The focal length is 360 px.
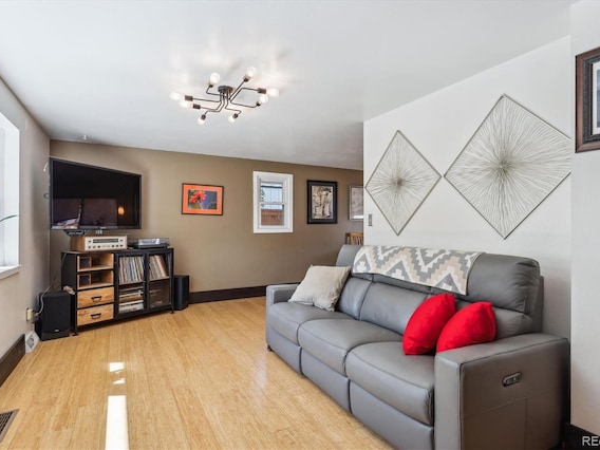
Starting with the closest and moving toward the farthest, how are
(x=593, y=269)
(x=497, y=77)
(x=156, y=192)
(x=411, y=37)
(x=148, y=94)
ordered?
(x=593, y=269) < (x=411, y=37) < (x=497, y=77) < (x=148, y=94) < (x=156, y=192)

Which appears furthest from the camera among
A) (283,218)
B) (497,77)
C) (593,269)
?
(283,218)

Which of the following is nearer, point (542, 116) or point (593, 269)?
point (593, 269)

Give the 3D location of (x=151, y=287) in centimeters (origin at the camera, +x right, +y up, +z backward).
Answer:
(-190, -81, -469)

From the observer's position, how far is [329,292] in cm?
312

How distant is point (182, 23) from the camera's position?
197 cm

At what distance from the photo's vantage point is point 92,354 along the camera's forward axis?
3320mm

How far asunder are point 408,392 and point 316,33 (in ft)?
6.43

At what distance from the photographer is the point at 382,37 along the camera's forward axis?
210cm

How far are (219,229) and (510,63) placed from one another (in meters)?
4.40

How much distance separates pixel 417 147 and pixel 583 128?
57.7 inches

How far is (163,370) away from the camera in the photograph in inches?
116

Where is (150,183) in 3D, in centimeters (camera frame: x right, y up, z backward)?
(-210, 59, -517)

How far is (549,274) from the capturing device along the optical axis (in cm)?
216

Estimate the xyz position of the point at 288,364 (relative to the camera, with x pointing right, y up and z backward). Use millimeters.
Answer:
(-88, -1161, -2989)

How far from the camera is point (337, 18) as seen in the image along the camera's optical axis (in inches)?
74.6

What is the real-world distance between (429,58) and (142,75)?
6.67 feet

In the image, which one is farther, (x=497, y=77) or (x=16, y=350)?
(x=16, y=350)

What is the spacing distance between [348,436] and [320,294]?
4.19ft

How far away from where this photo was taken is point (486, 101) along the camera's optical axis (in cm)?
257

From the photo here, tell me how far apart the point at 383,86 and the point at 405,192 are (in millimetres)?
975

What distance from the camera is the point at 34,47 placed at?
226 centimetres

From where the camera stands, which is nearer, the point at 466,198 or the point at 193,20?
the point at 193,20
